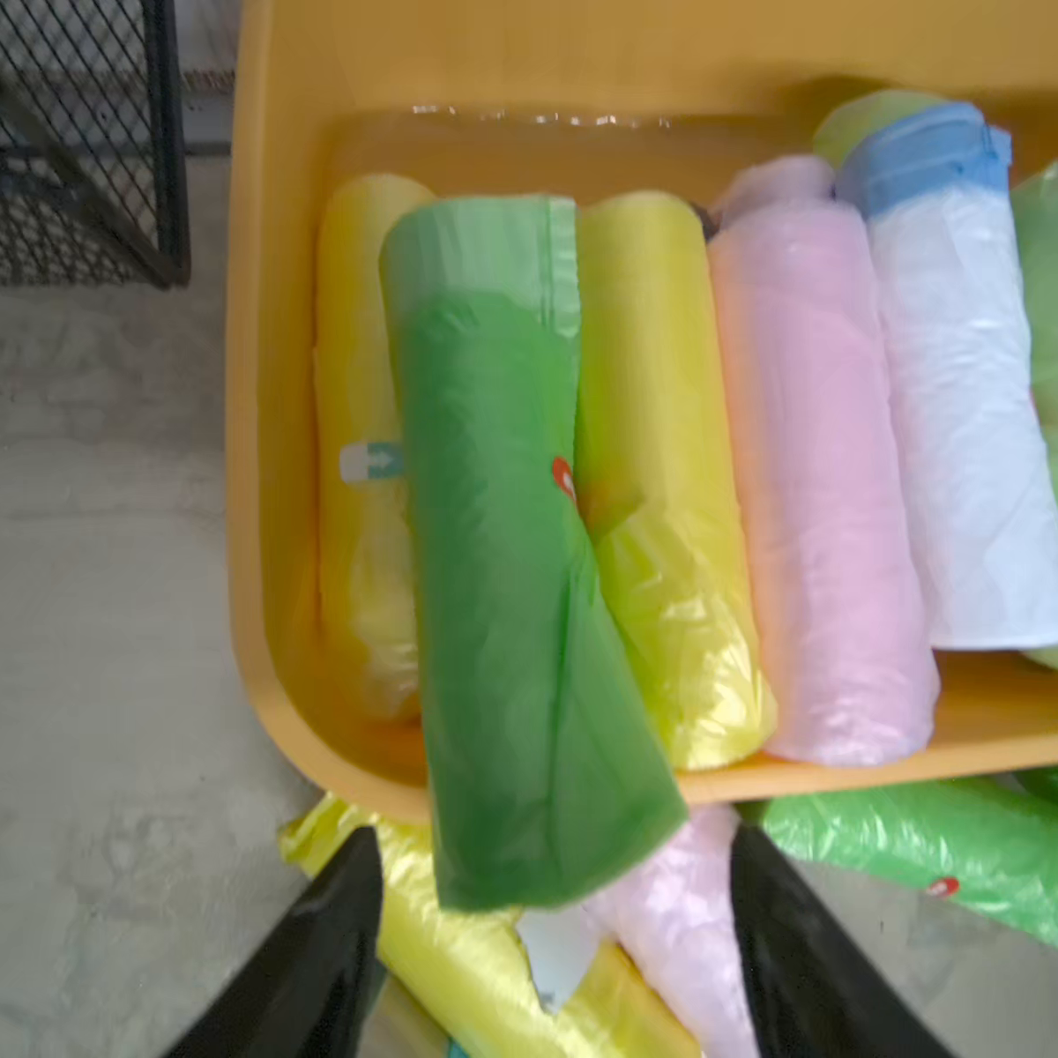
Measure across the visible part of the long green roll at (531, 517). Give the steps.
Actual span ~ 14.2 cm
Edges: (502, 198), (566, 902)
Span in the image = sqrt((566 - 502)**2 + (902 - 198)**2) = 707 px
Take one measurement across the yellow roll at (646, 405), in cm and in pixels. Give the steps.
Actual span ~ 12.8 cm
Edges: (615, 199), (702, 768)
Span in the image = sqrt((702 - 615)**2 + (768 - 199)**2) = 576 px
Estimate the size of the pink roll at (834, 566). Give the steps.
Actual span ~ 13.1 cm
Edges: (793, 200), (857, 766)
Span in the image = sqrt((857 - 793)**2 + (766 - 200)**2) = 570 px
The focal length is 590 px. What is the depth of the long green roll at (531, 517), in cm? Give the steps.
Distance from the camera = focal length * actual span / span in the image = 590 * 14.2 / 707 = 11.9 cm
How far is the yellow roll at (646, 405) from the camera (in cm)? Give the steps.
Distance from the camera = focal length * actual span / span in the image = 590 * 12.8 / 576 = 13.1 cm
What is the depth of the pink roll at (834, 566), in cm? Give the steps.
Distance from the camera = focal length * actual span / span in the image = 590 * 13.1 / 570 = 13.6 cm
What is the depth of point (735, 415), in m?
0.15
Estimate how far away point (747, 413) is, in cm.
15.1
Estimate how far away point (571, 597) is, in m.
0.12
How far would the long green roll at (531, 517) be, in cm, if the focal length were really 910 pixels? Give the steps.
Distance from the camera = focal length * actual span / span in the image = 910 * 14.2 / 707 = 18.3 cm
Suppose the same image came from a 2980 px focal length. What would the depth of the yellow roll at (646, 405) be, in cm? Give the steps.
Distance from the camera = focal length * actual span / span in the image = 2980 * 12.8 / 576 = 66.2 cm
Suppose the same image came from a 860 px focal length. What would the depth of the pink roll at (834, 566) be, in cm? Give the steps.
Distance from the camera = focal length * actual span / span in the image = 860 * 13.1 / 570 = 19.8 cm
